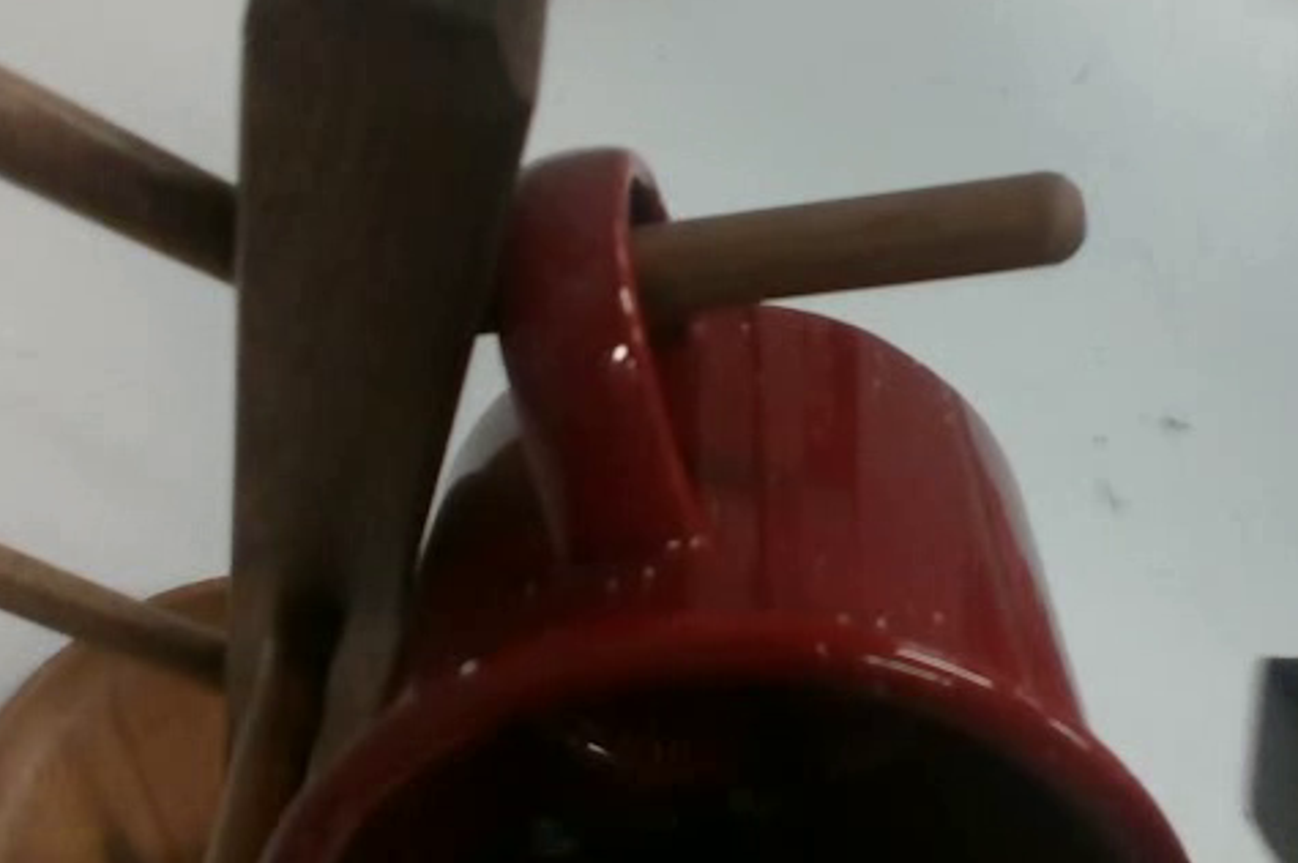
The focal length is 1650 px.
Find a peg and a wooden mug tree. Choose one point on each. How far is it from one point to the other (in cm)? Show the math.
Peg: at (884, 238), depth ≈ 14.7 cm
Wooden mug tree: at (381, 189), depth ≈ 13.8 cm
Difference across the image ≈ 4.3 cm
Depth difference = 14.7 - 13.8 = 0.9 cm
Straight-line distance = √(difference across the image² + depth difference²) = √(4.3² + 0.9²) = 4.4 cm
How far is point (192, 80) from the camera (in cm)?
51.1
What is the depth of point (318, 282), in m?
0.148
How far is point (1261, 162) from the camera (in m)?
0.626
